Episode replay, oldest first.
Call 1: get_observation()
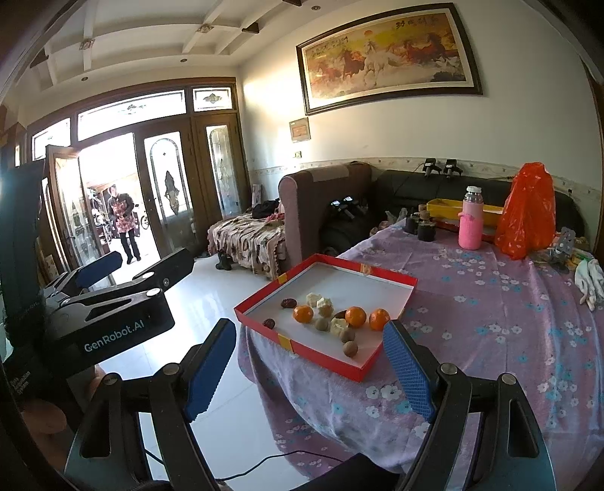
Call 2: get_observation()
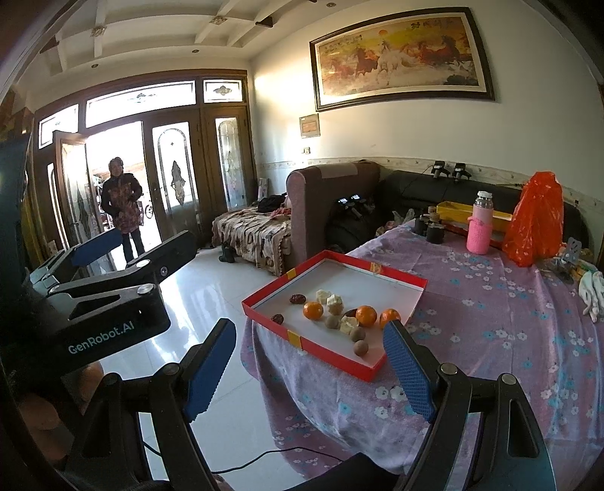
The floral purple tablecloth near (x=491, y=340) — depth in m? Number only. 0.29
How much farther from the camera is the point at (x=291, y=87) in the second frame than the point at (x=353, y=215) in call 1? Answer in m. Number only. 0.69
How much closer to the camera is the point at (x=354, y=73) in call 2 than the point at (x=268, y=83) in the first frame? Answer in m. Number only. 0.74
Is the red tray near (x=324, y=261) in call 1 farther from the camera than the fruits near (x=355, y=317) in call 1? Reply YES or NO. YES.
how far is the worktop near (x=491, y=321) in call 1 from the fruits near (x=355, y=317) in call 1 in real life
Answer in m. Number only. 0.27
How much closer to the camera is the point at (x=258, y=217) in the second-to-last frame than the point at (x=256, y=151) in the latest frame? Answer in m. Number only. 0.62
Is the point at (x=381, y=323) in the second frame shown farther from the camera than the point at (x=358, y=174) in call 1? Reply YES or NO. NO.
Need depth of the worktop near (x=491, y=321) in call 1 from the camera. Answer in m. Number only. 0.32
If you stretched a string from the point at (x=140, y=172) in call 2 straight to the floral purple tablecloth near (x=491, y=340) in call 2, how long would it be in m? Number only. 3.40
